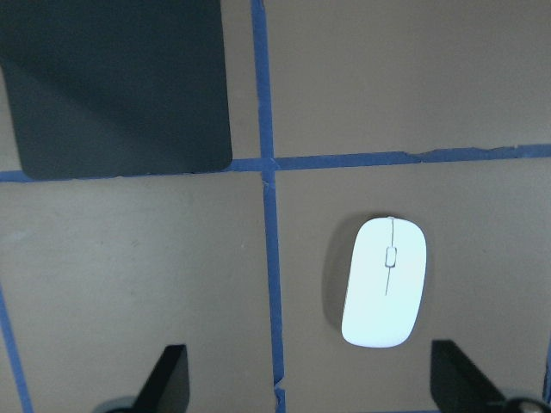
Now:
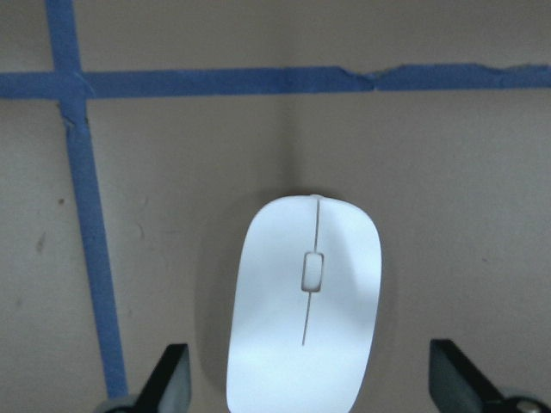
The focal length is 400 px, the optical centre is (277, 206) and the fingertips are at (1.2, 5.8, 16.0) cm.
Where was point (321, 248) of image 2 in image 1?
[395, 244]
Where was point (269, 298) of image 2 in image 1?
[368, 270]
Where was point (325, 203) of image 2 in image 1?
[396, 221]
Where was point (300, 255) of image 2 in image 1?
[384, 248]
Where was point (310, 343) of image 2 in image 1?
[389, 293]
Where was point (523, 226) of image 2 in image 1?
[505, 232]
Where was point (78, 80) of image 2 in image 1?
[272, 161]
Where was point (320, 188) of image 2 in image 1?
[392, 213]
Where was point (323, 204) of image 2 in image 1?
[395, 222]
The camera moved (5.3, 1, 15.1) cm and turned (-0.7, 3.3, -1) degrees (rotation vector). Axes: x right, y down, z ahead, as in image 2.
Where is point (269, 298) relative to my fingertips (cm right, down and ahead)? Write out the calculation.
In image 1: (368, 270)
Lens distortion: small
Without the rotation = (368, 270) rotated by (0.7, -3.3, 1) degrees = (343, 266)
Shift in x = 343 - 269 = 74 px
Pixels from centre = 343 - 277 = 66 px
Depth = (focal length · move right - pixels from centre · move ahead) / shift = (400 · 5.3 - 66 · 15.1) / 74 = (2120 - 996.6) / 74 = 1123.4 / 74 = 15.2 cm
Right of the camera = (x - centre x) · depth / focal length = (269 - 277) · 15.2 / 400 = -0.3 cm
Down from the camera = (y - centre y) · depth / focal length = (298 - 206) · 15.2 / 400 = 3.5 cm
From the fingertips = (right, down, depth) - fingertips = (-0.3, 3.5, 15.2) - (1.2, 5.8, 16.0) = (-1.5, -2.3, -0.8) cm
Between the fingers? no
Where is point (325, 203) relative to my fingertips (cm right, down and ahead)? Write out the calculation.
In image 1: (396, 221)
Lens distortion: small
Without the rotation = (396, 221) rotated by (0.7, -3.3, 1) degrees = (371, 218)
Shift in x = 371 - 325 = 46 px
Pixels from centre = 371 - 277 = 94 px
Depth = (focal length · move right - pixels from centre · move ahead) / shift = (400 · 5.3 - 94 · 15.1) / 46 = (2120 - 1419.4) / 46 = 700.6 / 46 = 15.2 cm
Right of the camera = (x - centre x) · depth / focal length = (325 - 277) · 15.2 / 400 = 1.8 cm
Down from the camera = (y - centre y) · depth / focal length = (203 - 206) · 15.2 / 400 = -0.1 cm
From the fingertips = (right, down, depth) - fingertips = (1.8, -0.1, 15.2) - (1.2, 5.8, 16.0) = (0.6, -5.9, -0.8) cm
Between the fingers? no
